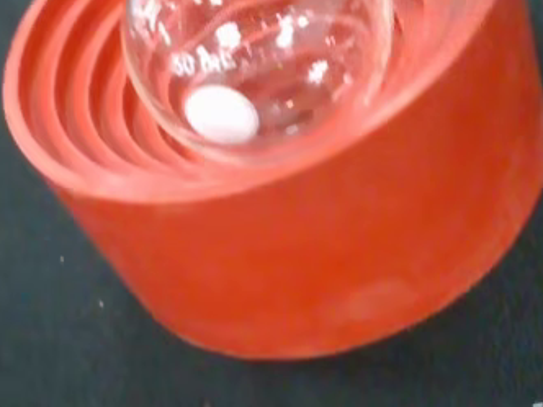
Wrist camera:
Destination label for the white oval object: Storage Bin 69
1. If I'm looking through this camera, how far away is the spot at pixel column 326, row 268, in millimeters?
168 mm
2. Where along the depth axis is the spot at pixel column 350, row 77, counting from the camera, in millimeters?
169 mm
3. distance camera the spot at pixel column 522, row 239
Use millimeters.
190 mm
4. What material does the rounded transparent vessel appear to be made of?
The vessel appears to be made of clear glass.
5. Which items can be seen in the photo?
The photo shows a red stand, a clear rounded vessel and a small white oval object on a dark surface.
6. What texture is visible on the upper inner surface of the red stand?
The upper inner surface has concentric stepped ridges.
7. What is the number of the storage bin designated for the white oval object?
The designated storage bin is number 69.
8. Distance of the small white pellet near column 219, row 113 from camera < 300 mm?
yes
